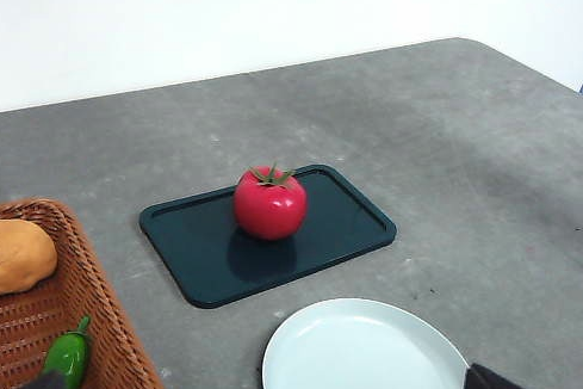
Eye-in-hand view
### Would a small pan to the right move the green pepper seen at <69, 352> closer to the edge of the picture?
yes

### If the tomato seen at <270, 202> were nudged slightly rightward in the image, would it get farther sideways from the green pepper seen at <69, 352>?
yes

